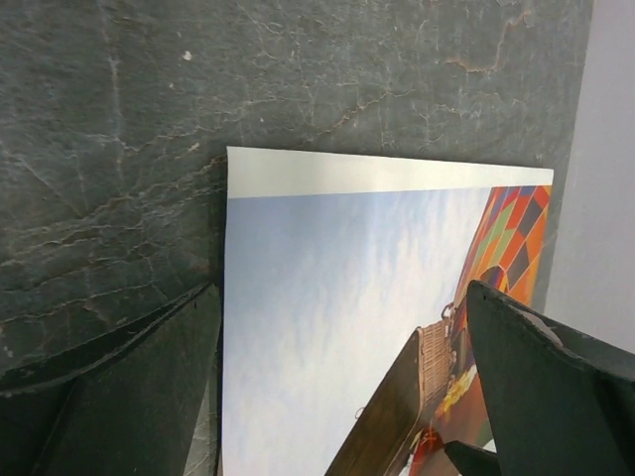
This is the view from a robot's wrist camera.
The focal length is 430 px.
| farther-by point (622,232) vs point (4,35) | 409 mm |
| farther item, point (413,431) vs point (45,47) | Point (413,431) |
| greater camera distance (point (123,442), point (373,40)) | Point (373,40) |
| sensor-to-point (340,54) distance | 182 mm |
